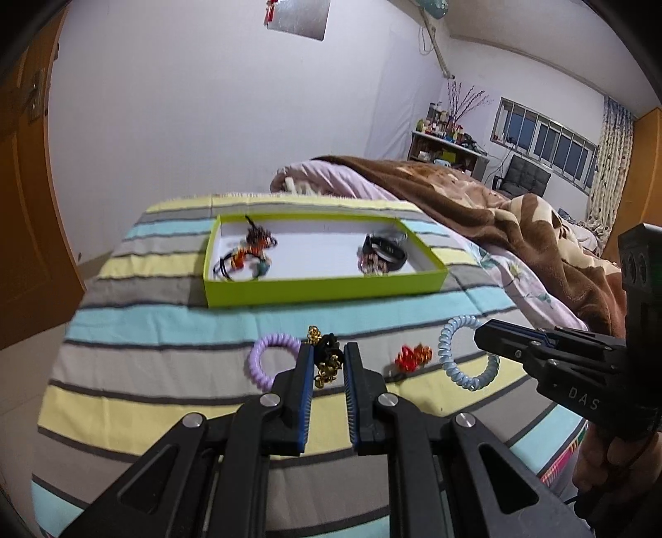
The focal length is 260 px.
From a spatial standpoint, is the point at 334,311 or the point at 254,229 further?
the point at 254,229

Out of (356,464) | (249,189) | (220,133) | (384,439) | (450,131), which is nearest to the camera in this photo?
(384,439)

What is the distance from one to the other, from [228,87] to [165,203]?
0.975m

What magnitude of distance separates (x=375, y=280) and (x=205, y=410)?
0.201 metres

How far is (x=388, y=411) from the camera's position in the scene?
0.070 meters

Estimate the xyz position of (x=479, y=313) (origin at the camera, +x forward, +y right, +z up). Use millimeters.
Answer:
(287, 199, -38)

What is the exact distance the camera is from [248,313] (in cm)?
23.6

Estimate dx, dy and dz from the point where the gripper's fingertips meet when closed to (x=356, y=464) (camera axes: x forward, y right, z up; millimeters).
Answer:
(10, 20, -87)

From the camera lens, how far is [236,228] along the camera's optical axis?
0.338m

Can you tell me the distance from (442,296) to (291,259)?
0.198 m

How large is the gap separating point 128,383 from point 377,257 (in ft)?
0.999

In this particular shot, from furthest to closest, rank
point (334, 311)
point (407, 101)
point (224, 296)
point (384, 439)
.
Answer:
point (407, 101) > point (334, 311) > point (224, 296) > point (384, 439)

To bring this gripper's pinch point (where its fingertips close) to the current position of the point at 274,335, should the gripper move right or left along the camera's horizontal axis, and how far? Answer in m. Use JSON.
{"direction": "left", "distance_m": 0.044}

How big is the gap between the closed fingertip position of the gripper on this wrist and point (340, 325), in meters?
0.113

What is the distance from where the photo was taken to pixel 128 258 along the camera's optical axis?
0.265 meters

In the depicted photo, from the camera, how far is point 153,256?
279mm

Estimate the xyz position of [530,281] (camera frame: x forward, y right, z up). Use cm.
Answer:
(45.6, 47.9, 0.7)

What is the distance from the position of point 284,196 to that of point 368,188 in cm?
28.5

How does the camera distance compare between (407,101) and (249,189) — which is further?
(407,101)

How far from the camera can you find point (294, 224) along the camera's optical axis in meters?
0.361

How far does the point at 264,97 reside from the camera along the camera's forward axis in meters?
1.071

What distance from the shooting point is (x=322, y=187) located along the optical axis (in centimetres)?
72.1

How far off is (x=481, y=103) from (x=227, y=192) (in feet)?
8.437

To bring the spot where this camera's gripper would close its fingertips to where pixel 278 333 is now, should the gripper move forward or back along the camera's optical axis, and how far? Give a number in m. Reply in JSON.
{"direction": "forward", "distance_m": 0.090}

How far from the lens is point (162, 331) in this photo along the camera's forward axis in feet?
0.648

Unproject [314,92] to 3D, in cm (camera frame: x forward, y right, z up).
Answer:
(123.8, -7.2, 117.5)

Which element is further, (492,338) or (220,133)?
(220,133)
